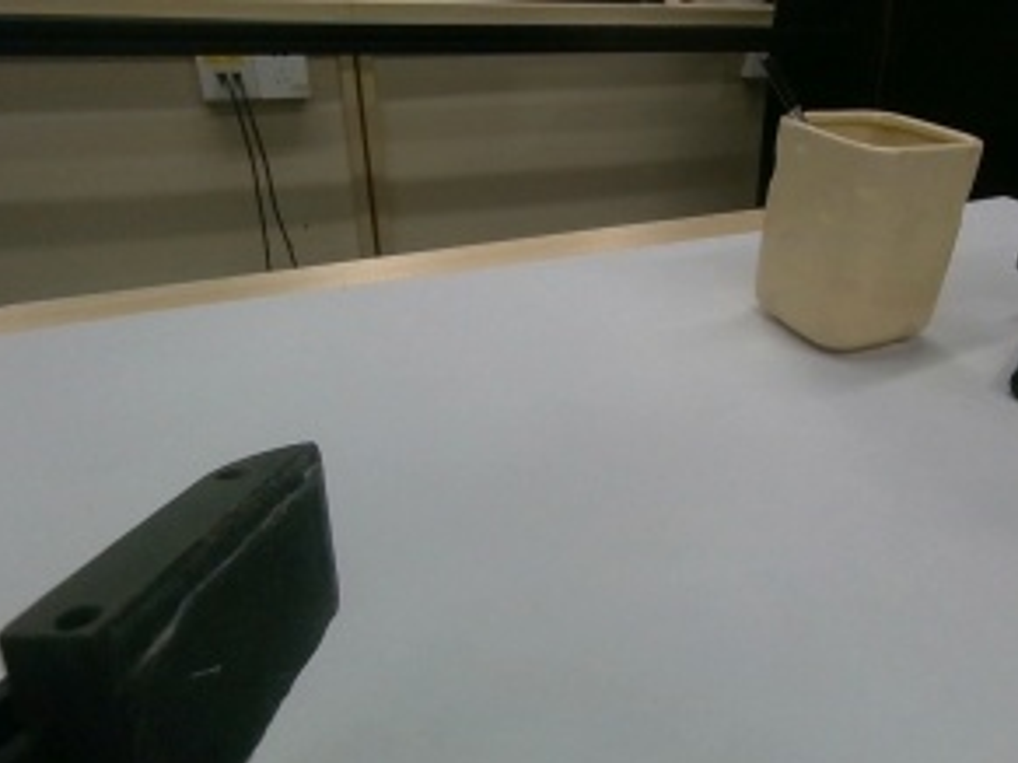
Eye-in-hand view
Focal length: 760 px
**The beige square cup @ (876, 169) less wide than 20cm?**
Yes

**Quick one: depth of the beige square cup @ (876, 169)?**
Roughly 34.9cm.

